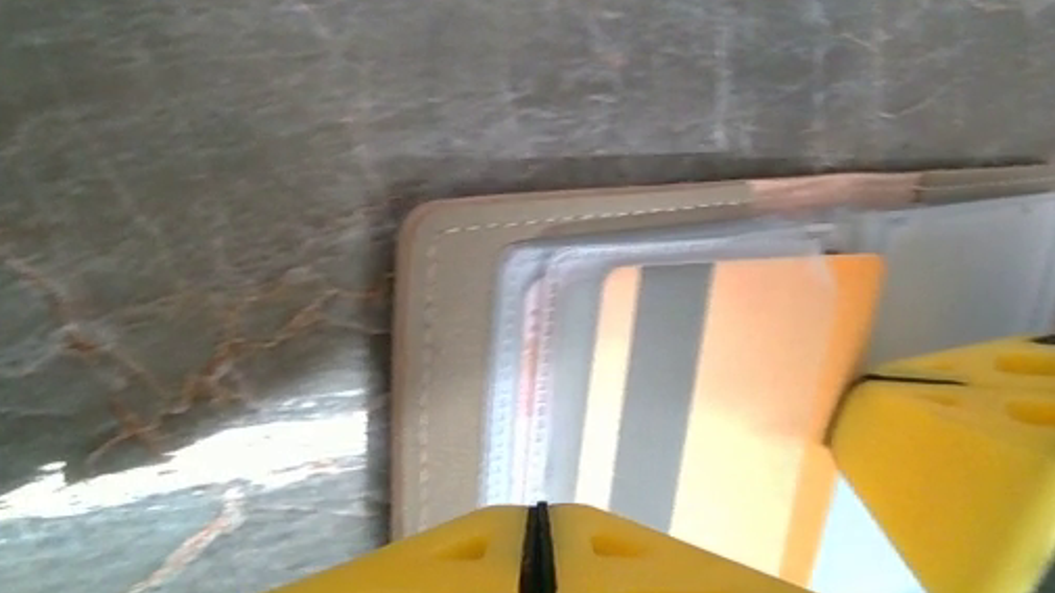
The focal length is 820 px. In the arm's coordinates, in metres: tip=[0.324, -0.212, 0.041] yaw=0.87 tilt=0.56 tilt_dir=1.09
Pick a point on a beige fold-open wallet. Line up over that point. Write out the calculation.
Beige fold-open wallet: pixel (443, 362)
Spot straight below the gripper: (433, 426)
Gap right in the image ≈ 0.002 m
Gap up in the image ≈ 0.010 m
Image right, in the arm's axes = (cos(yaw), sin(yaw)) = (cos(0.87), sin(0.87)) = (0.645, 0.764)
Image up, in the arm's axes = (-sin(yaw), cos(yaw)) = (-0.764, 0.645)
Move = gap right * image right + gap up * image up = 0.002 * (0.645, 0.764) + 0.010 * (-0.764, 0.645) = (-0.006, 0.008) m
Target = tip + move = (0.324, -0.212) + (-0.006, 0.008) = (0.318, -0.204) m
Length of the move = sqrt((-0.006)^2 + 0.008^2) = 0.010 m
Lined up already (within 0.02 m)? 0.010 < 0.02, so yes
